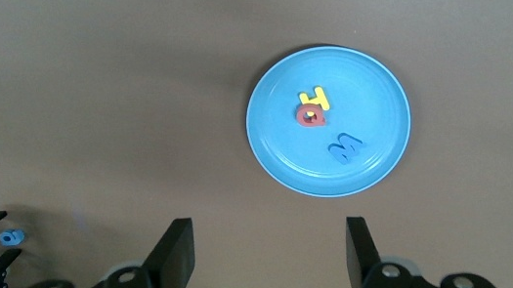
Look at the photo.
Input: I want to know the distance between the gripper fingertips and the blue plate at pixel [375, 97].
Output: 324 millimeters
